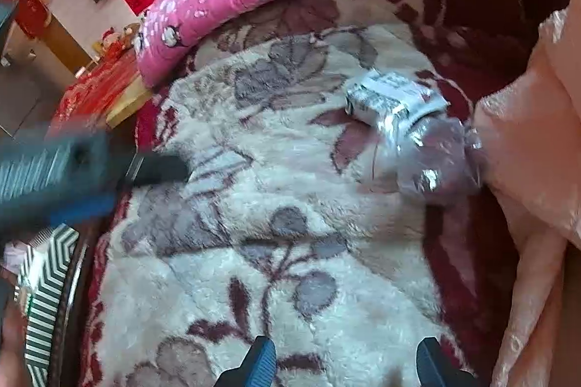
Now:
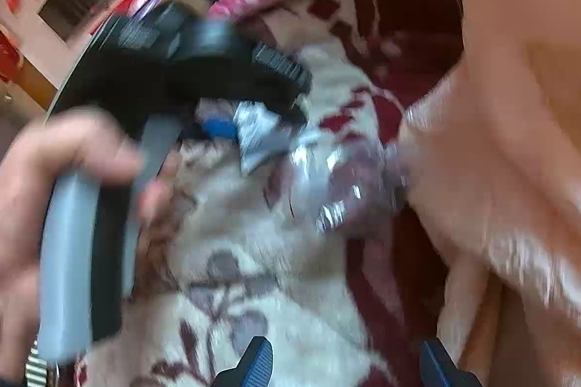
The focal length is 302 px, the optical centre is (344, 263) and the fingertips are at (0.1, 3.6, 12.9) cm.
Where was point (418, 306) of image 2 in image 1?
[487, 282]
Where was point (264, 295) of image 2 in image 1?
[332, 257]
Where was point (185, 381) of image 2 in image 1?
[231, 343]
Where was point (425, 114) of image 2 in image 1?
[503, 104]
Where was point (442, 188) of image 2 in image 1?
[526, 172]
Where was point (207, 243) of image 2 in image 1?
[270, 199]
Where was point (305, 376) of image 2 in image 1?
[376, 344]
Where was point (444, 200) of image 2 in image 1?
[529, 183]
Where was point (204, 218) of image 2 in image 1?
[264, 174]
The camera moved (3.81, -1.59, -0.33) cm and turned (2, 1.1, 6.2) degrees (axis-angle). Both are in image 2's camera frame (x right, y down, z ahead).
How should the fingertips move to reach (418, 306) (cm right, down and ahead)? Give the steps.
Same point in image 1: (487, 282)
Lens distortion: too large to triangulate
Depth ≈ 15.7 cm
Right of the camera ≈ 4.0 cm
Down from the camera ≈ 2.3 cm
From the fingertips = (right, down, depth) − fingertips = (4.0, 2.3, 15.7) − (0.1, 3.6, 12.9) = (3.9, -1.3, 2.8) cm
Between the fingers? no
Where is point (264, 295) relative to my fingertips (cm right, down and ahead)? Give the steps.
Same point in image 1: (332, 257)
Lens distortion: small
Without the rotation = (332, 257) rotated by (-2, -1.1, -6.2) degrees = (326, 269)
Disparity in x = 326 − 264 = 62 px
Pixels from centre = 326 − 344 = -18 px
Depth = (focal length × move right − pixels from centre × move ahead) / disparity = (302 × 3.81 − (-18) × (-0.33)) / 62 = (1150.62 − 5.94) / 62 = 1144.68 / 62 = 18.5 cm
Right of the camera = (x − centre x) × depth / focal length = (264 − 344) × 18.5 / 302 = -4.9 cm
Down from the camera = (y − centre y) × depth / focal length = (295 − 263) × 18.5 / 302 = 2.0 cm
From the fingertips = (right, down, depth) − fingertips = (-4.9, 2.0, 18.5) − (0.1, 3.6, 12.9) = (-5.0, -1.6, 5.6) cm
Between the fingers? no
